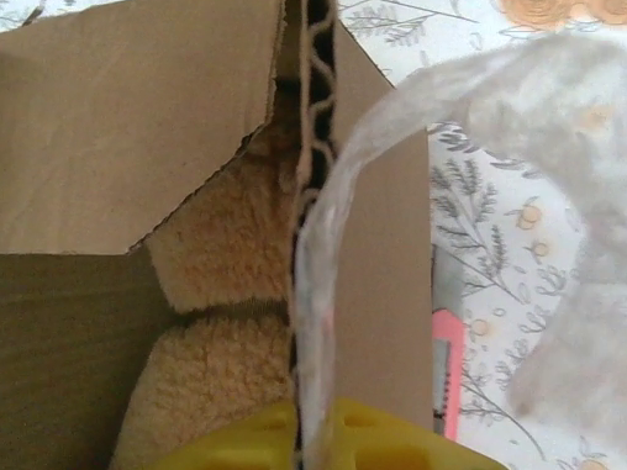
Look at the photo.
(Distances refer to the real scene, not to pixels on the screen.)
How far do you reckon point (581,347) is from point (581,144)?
11.1 cm.

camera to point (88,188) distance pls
11.9 cm.

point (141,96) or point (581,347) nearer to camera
Point (141,96).

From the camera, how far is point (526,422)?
26.5 cm.

